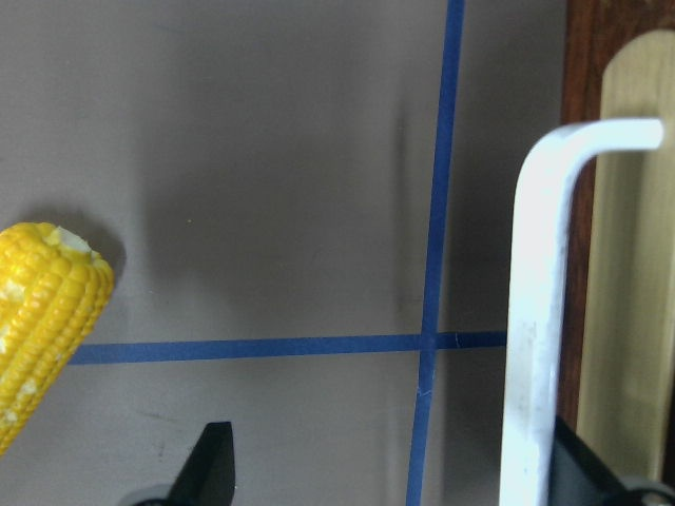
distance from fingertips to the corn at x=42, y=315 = 13.1 cm.
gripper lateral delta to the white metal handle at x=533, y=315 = 3.5 cm right.
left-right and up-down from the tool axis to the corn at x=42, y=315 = 12.5 cm left, 3.2 cm up.
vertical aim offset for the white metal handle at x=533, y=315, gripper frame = 4.7 cm up.
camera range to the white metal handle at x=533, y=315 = 12.0 cm.
